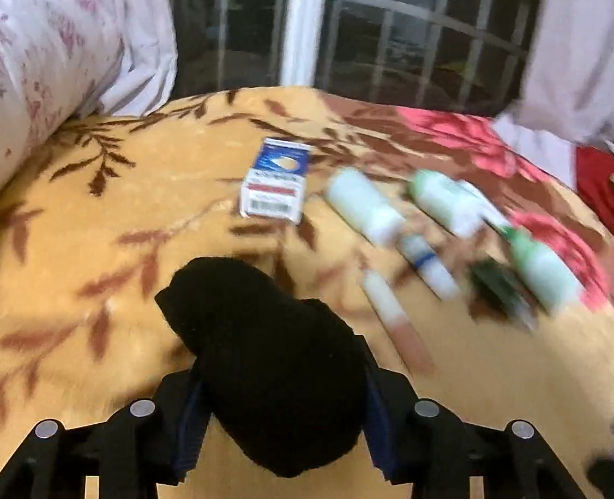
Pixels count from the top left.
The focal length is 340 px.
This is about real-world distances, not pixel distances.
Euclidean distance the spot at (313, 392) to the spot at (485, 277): 23.3 centimetres.
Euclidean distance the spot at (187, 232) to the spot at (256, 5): 52.8 centimetres.
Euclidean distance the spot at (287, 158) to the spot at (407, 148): 23.3 centimetres.
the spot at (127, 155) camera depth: 35.5 centimetres.
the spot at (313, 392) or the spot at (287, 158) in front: The spot at (313, 392).
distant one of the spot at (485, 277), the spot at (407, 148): The spot at (407, 148).
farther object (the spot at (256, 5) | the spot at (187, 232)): The spot at (256, 5).
